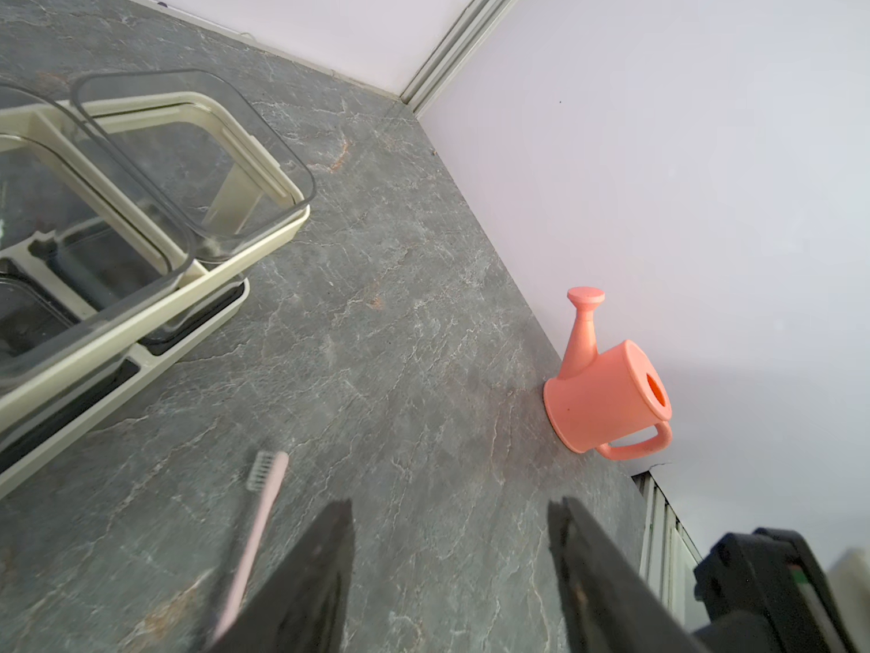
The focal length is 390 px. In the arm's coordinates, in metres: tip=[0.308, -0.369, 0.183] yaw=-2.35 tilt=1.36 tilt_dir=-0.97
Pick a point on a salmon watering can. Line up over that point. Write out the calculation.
Salmon watering can: at (606, 400)
Going straight down, the gripper lands at: (203, 625)
Offset right in the image ≈ 0.326 m
Offset up in the image ≈ 0.219 m
Image right, in the arm's axes = (cos(yaw), sin(yaw)) = (cos(-2.35), sin(-2.35)) = (-0.703, -0.711)
Image up, in the arm's axes = (-sin(yaw), cos(yaw)) = (0.711, -0.703)
Move = offset right * image right + offset up * image up = 0.326 * (-0.703, -0.711) + 0.219 * (0.711, -0.703) = (-0.073, -0.386) m
Target = tip + move = (0.308, -0.369) + (-0.073, -0.386) = (0.235, -0.755) m
Distance to move = sqrt((-0.073)^2 + (-0.386)^2) = 0.393 m
Lined up before the move (within 0.02 m)? 0.393 >= 0.02, so no
